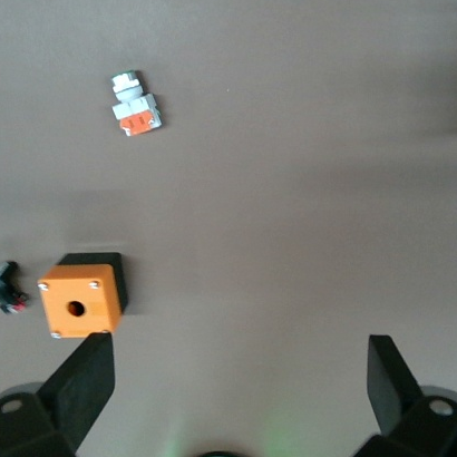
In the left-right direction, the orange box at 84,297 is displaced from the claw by 19.3 cm to the left.
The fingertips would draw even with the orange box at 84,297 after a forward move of 30.6 cm.
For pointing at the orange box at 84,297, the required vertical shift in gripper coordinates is down.
